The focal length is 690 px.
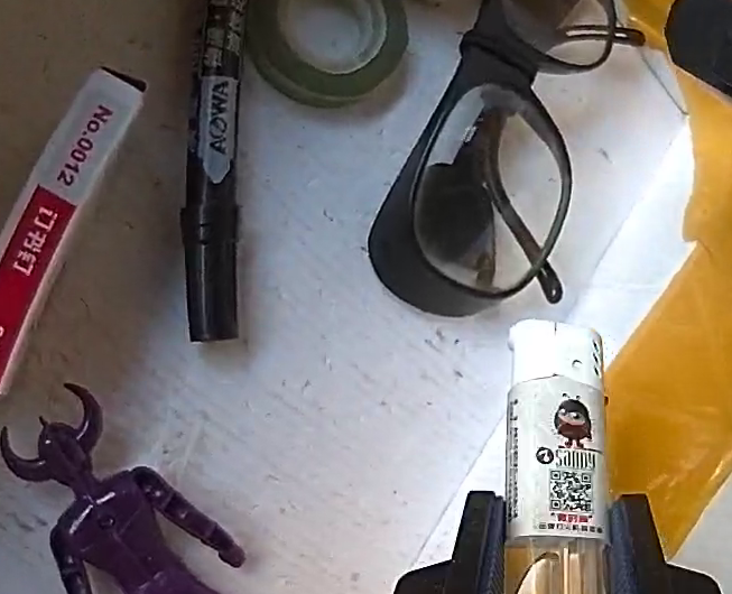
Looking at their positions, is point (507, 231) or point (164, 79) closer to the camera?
point (164, 79)

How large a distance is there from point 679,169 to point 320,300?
15.2 cm

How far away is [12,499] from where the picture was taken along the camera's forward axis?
0.511 ft

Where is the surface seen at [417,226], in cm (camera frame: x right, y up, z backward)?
(1.4, 1.9, -18.7)

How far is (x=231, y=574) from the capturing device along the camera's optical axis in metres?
0.18

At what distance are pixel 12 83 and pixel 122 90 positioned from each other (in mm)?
49

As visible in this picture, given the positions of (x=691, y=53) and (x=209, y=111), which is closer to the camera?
(x=691, y=53)

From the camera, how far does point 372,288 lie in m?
0.20

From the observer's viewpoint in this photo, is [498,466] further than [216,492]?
Yes

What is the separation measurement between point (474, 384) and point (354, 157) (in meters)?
0.08

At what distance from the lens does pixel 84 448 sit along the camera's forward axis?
153 millimetres

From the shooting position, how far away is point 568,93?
0.23 m

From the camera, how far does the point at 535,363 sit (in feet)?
0.43

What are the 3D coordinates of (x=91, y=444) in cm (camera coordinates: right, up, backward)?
(-6.8, -3.3, -15.5)

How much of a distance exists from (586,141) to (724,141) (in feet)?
0.18

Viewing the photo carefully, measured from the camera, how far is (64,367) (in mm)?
164

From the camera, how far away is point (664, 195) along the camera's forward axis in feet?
0.80

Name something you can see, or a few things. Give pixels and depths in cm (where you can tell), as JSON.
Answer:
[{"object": "clear lighter", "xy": [558, 489]}, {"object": "green tape roll", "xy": [332, 29], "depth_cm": 19.0}, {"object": "black marker", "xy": [218, 119], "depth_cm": 16.9}]
